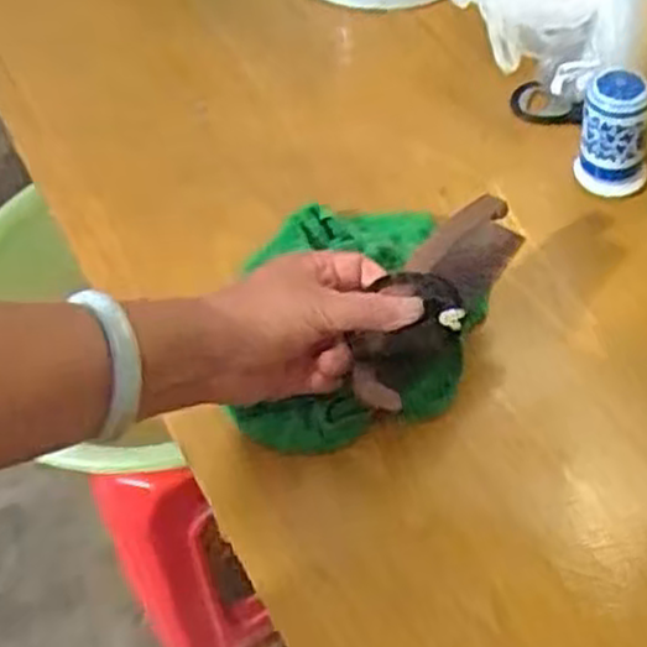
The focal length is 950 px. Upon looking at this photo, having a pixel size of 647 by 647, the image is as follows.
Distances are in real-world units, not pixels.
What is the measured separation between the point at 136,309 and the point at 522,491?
234 mm

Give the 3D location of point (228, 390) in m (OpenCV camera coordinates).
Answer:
(-0.049, 0.036, 0.528)

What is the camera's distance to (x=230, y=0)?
845mm

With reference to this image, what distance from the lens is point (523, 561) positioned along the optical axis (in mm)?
508

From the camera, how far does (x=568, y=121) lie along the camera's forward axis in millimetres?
691

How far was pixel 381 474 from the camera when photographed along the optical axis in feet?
1.827

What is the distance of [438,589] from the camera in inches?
19.86

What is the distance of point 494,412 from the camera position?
57.2cm

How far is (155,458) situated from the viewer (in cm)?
79.6

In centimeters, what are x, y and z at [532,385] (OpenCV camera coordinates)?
(13.1, 3.8, 57.9)

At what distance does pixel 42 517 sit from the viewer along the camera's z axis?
1.523m

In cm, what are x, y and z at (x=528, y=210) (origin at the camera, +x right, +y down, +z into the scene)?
(14.6, -8.0, 66.0)

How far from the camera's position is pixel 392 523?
0.532 m

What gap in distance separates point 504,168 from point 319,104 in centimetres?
15.4

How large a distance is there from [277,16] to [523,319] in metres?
0.363
